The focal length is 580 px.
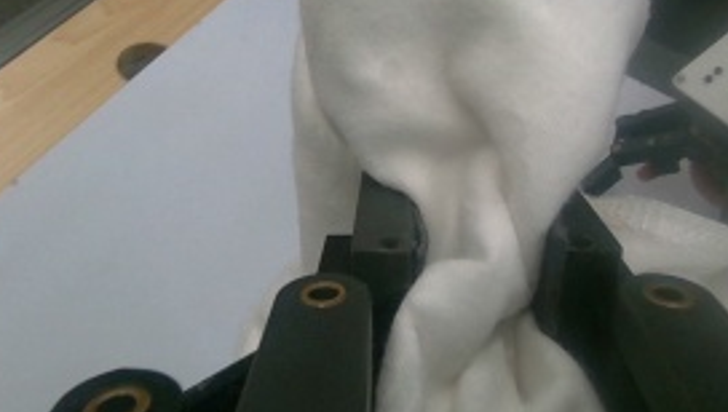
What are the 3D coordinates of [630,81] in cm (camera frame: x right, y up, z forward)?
(25.9, 12.1, 54.8)

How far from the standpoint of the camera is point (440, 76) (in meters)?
0.093

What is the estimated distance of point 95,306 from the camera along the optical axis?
38.4 centimetres

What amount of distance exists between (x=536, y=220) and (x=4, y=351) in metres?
0.380

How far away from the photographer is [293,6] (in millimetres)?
539

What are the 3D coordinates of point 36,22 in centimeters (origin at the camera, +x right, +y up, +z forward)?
(-75.0, 42.1, 136.7)

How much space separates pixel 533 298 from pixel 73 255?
380 mm

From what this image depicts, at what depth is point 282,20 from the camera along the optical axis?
529 mm

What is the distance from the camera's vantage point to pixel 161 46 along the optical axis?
526 millimetres

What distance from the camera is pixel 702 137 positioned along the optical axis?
367mm

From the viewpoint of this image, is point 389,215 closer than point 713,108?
Yes

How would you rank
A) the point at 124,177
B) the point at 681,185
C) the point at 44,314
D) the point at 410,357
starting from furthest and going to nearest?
1. the point at 681,185
2. the point at 124,177
3. the point at 44,314
4. the point at 410,357

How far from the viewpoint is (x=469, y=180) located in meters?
0.094

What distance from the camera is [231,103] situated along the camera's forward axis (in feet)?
1.561

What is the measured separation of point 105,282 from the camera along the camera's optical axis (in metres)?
0.393

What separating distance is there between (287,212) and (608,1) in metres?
0.358

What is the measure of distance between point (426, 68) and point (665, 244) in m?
0.054

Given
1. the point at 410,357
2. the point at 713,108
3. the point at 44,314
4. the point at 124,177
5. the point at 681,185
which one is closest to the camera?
the point at 410,357

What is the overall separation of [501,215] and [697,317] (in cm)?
3.1

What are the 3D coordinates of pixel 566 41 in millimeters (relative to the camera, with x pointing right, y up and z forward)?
(31, 25, 86)

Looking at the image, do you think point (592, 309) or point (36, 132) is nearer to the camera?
point (592, 309)

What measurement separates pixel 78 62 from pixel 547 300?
0.517 metres

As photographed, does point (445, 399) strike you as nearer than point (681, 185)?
Yes
